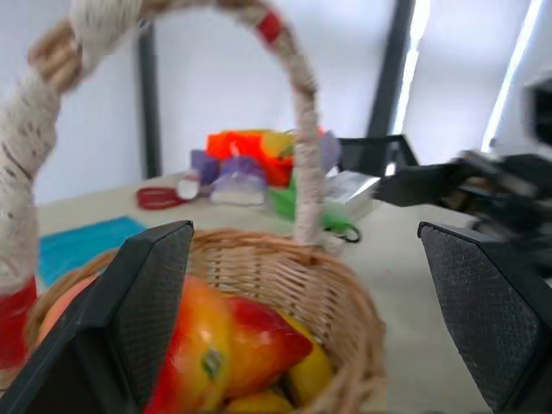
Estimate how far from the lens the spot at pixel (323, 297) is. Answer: around 242mm
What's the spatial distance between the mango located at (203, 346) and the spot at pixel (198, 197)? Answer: around 471mm
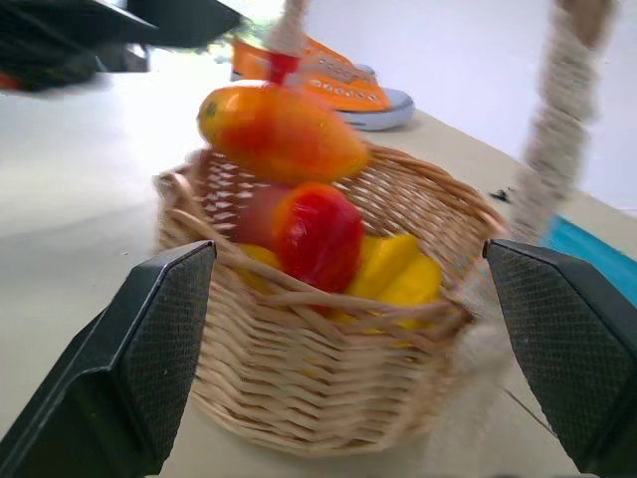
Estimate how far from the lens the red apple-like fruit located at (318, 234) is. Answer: around 189mm
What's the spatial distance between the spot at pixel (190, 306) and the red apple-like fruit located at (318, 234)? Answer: around 111mm
